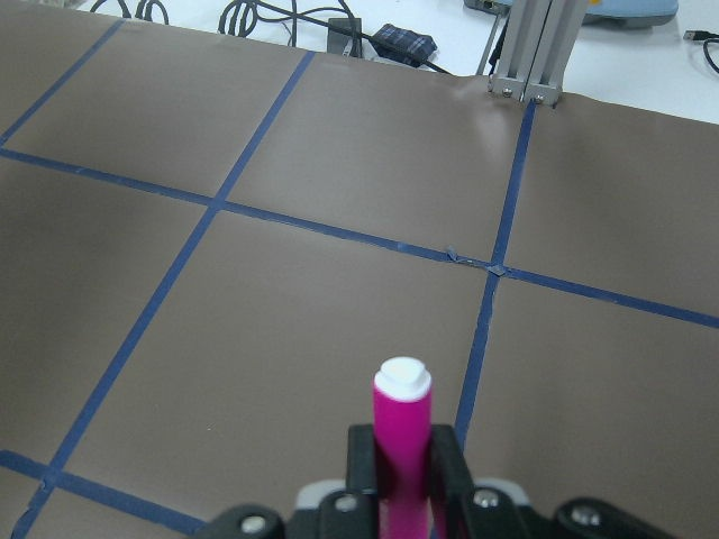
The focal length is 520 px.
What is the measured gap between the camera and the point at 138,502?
32.2 centimetres

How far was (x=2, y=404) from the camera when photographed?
0.358 meters

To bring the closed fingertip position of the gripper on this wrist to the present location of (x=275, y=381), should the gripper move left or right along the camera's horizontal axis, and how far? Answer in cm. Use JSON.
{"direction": "left", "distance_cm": 7.2}

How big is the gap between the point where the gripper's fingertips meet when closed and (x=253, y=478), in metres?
0.202

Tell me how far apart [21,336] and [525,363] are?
14.61 inches

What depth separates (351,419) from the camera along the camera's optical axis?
13.84 inches

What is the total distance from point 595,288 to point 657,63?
456 mm

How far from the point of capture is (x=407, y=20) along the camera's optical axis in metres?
0.750

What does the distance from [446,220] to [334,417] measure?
0.636 feet

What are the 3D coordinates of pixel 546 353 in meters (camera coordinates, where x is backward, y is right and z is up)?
(-0.378, 0.134, -0.061)

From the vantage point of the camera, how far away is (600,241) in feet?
1.426

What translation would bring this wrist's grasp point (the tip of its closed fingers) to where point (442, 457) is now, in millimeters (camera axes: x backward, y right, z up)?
(24, 9, 9)

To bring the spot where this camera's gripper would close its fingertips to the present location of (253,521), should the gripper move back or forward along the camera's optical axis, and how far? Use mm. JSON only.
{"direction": "back", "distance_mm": 55}

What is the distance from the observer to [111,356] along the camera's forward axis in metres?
0.378

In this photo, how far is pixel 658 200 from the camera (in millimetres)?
460

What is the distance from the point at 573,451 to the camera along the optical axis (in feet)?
1.111

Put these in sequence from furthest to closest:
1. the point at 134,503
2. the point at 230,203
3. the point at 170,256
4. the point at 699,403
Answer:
1. the point at 230,203
2. the point at 170,256
3. the point at 699,403
4. the point at 134,503

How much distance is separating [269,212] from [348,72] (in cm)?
21.0

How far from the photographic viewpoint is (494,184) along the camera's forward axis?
47.1 cm

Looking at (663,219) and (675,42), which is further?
(675,42)

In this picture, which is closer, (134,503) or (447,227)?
(134,503)

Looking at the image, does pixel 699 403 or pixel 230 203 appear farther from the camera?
pixel 230 203

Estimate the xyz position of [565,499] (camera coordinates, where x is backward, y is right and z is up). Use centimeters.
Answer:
(-32.3, 12.6, -14.2)

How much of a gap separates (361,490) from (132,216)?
40.1cm

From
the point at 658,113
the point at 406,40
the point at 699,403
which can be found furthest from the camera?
the point at 406,40

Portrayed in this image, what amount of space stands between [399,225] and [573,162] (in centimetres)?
18.1

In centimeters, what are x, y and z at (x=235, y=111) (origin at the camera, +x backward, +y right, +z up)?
(-53.0, -12.8, 16.0)
